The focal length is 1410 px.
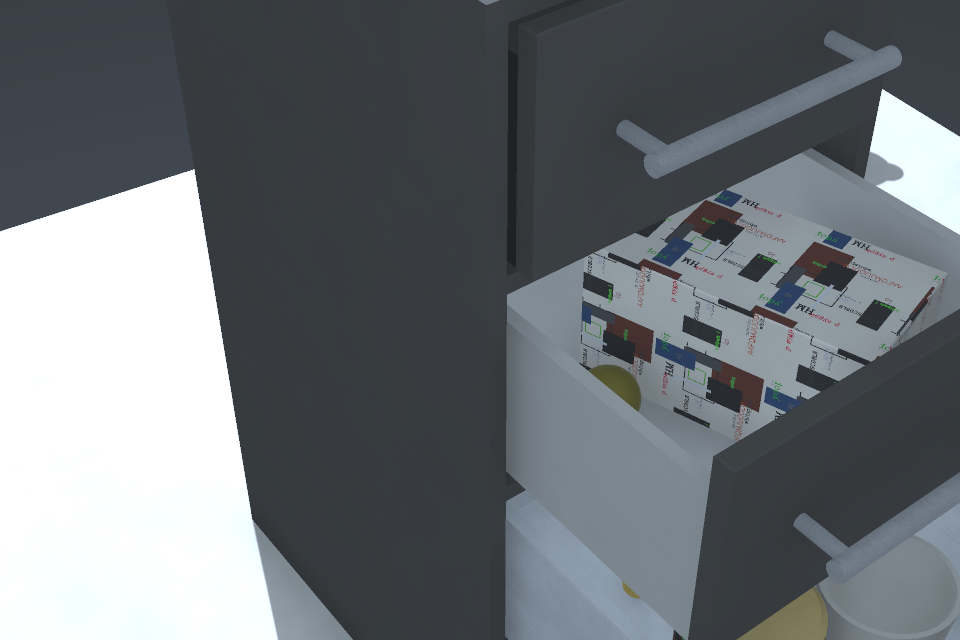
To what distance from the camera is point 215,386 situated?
1.213 meters

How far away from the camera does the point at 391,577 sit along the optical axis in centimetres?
89.0

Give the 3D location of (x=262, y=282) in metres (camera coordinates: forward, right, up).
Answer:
(0.868, -0.134, 0.023)

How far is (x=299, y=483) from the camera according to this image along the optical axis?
966mm

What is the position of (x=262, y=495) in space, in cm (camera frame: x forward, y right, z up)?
(104.8, -16.1, -13.0)

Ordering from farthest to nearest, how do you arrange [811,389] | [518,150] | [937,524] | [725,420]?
[937,524]
[725,420]
[811,389]
[518,150]

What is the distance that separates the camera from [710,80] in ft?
2.088

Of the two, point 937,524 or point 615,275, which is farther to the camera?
point 937,524

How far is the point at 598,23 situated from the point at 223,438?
68.3cm

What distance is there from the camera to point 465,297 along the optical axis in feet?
2.153

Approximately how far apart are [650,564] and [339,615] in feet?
1.355

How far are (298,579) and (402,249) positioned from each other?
43.6 centimetres

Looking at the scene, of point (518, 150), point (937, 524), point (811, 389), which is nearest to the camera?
point (518, 150)

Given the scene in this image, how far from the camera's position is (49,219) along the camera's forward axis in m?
1.403

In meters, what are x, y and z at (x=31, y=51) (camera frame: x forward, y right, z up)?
(3.422, -1.086, 0.650)

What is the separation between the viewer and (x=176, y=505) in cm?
110.8

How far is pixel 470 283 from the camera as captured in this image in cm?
64.7

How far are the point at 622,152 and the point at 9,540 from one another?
668mm

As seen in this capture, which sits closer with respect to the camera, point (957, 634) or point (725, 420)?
point (725, 420)

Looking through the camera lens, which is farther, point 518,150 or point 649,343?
point 649,343

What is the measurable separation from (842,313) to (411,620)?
355 mm

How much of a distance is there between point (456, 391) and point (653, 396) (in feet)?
0.406

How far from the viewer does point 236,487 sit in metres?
1.122
